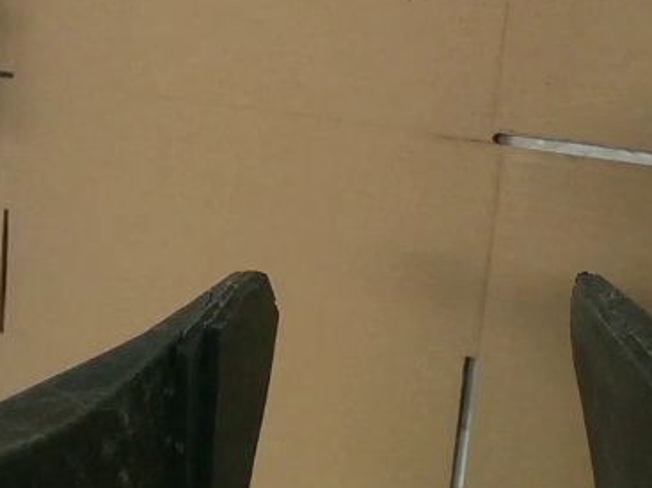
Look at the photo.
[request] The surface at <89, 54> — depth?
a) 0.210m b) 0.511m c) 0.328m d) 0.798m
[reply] c
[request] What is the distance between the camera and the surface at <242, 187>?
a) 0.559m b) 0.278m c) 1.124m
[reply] b
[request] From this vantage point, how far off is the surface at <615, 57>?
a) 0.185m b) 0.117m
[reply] a
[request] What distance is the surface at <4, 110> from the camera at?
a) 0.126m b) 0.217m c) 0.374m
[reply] c
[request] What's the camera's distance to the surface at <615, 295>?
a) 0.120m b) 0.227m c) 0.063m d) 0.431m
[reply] a
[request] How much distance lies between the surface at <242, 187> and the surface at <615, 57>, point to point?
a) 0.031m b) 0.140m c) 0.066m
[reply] b
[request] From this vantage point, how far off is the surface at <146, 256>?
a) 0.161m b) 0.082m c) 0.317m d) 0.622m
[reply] c
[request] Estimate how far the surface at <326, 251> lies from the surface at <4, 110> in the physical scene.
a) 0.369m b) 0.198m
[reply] b
